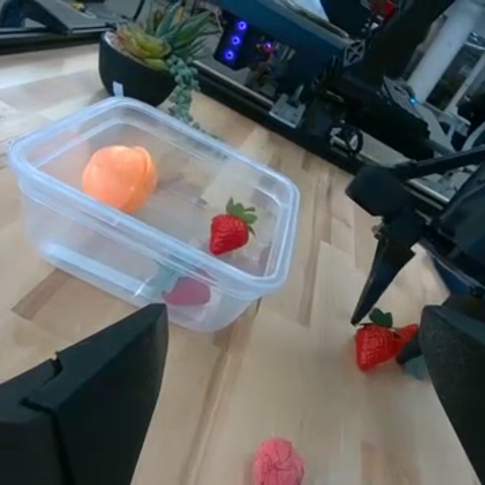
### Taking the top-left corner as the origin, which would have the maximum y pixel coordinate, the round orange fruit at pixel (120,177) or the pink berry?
The pink berry.

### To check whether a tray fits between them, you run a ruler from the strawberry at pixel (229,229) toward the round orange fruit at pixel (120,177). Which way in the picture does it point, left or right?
Left.

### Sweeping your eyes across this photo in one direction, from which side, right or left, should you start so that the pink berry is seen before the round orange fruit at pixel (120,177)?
Right.

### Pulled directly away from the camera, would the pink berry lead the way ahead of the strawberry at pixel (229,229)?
No.

